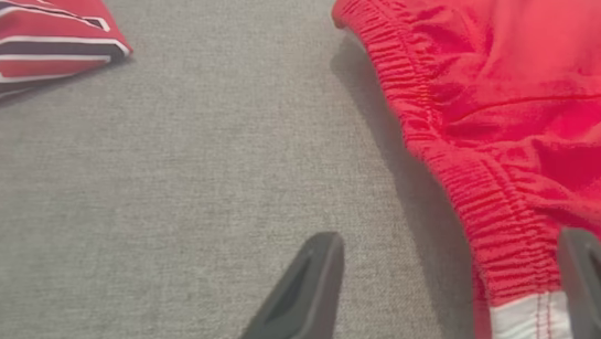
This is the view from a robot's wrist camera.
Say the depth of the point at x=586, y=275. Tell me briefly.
The range from the camera to the point at x=586, y=275 is 77 millimeters.
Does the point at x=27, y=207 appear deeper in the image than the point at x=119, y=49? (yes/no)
no
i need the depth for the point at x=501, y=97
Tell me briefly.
The point at x=501, y=97 has a depth from the camera of 189 millimeters.
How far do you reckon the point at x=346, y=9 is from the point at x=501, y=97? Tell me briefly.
The 3D distance between the point at x=346, y=9 and the point at x=501, y=97 comes to 78 millimeters.
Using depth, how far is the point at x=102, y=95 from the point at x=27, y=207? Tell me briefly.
The point at x=27, y=207 lies at a distance from the point at x=102, y=95 of about 60 millimeters.
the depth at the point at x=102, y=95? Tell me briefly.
The point at x=102, y=95 is at a depth of 244 millimeters.
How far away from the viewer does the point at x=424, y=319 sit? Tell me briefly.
The depth of the point at x=424, y=319 is 160 millimeters.
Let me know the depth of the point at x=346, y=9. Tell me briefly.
Measured from the camera, the point at x=346, y=9 is 230 millimeters away.
